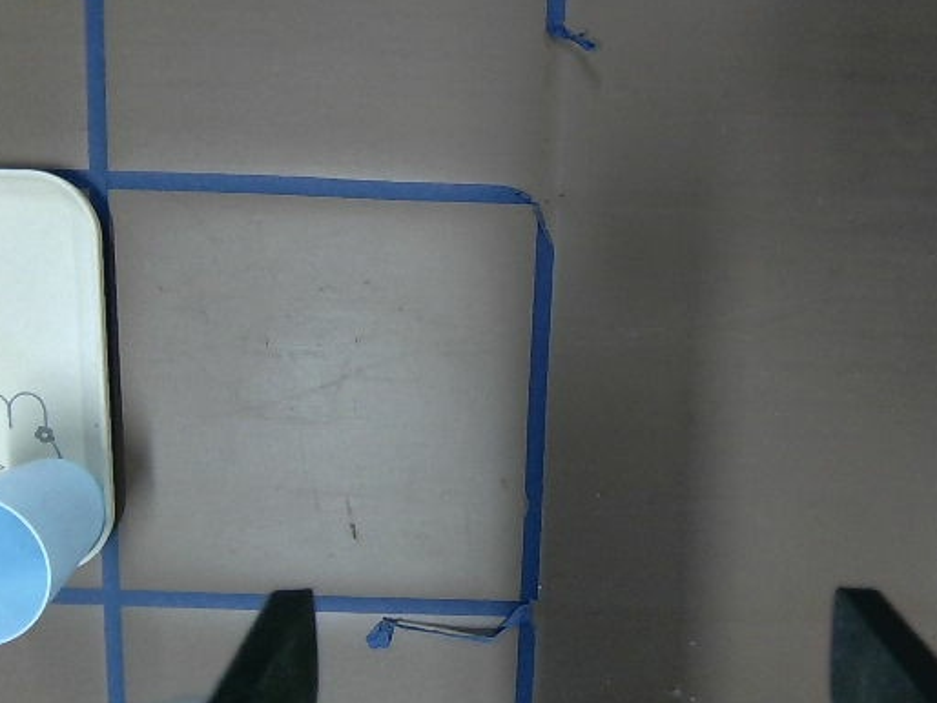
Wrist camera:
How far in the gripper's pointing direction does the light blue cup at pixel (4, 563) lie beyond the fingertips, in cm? 28
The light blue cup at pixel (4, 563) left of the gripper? yes
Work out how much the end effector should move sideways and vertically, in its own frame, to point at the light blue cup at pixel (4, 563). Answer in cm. left 29, down 12
